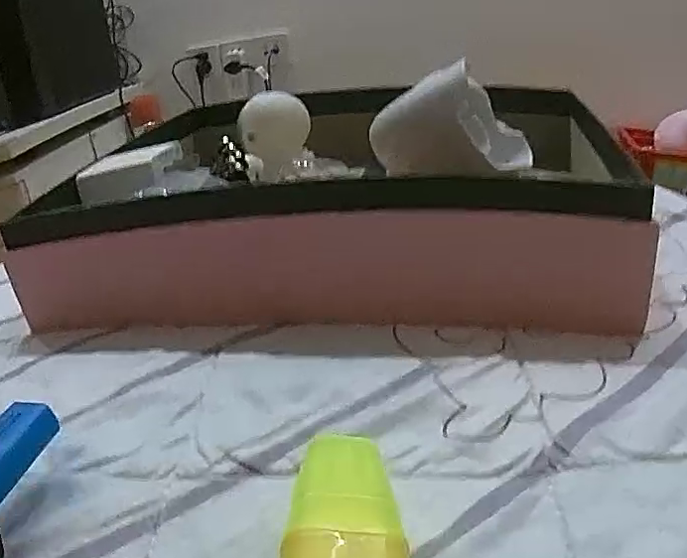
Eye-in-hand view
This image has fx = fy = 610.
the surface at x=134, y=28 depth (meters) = 1.4
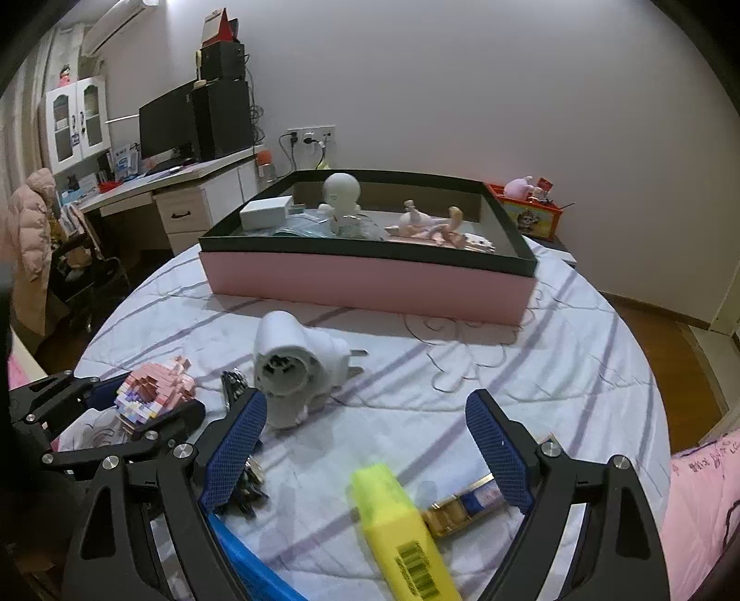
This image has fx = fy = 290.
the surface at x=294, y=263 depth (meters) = 0.2
